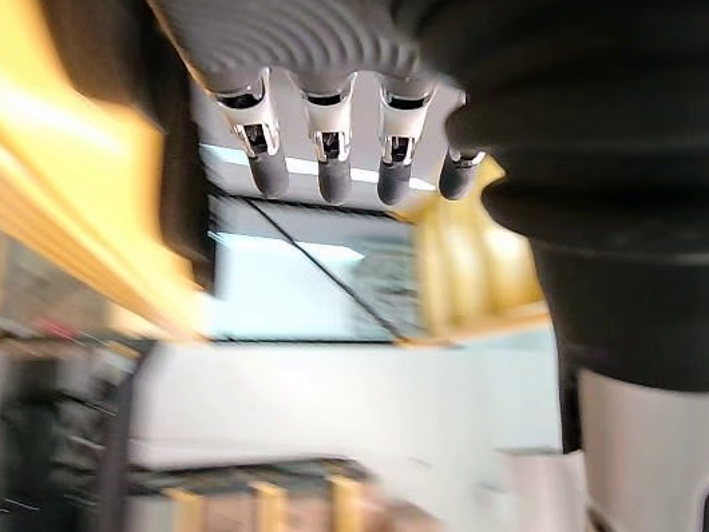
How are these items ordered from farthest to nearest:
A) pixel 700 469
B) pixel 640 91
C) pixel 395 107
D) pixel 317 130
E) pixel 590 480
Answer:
pixel 317 130 > pixel 395 107 > pixel 590 480 > pixel 700 469 > pixel 640 91

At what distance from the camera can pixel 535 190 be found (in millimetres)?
70

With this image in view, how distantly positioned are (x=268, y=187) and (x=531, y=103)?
0.437 feet

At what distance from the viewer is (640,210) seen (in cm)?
5.8

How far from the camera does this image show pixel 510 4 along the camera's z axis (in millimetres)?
61

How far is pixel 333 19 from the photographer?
84 mm

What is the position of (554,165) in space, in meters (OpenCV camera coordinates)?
(0.033, -0.017, 0.066)

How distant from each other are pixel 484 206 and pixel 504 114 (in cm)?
2.5

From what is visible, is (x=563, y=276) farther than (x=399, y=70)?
No

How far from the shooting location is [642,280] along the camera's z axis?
6.2 centimetres

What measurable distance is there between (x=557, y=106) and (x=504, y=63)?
0.041ft

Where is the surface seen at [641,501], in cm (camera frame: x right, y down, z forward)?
(6.2, 5.1, 8.5)

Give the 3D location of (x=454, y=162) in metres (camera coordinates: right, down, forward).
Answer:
(0.040, -0.041, 0.158)

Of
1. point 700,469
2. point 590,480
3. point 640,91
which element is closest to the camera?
point 640,91

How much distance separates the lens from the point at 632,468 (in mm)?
83

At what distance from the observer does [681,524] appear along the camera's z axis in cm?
8.1

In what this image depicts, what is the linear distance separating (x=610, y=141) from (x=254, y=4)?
0.230 ft

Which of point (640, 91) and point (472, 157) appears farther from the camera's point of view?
point (472, 157)

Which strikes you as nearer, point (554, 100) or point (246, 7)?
point (554, 100)

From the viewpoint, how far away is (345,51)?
9.4 centimetres

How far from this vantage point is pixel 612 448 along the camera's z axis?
8.6cm

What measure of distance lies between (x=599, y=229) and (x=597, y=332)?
0.93 inches

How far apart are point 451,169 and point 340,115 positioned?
4.9 cm
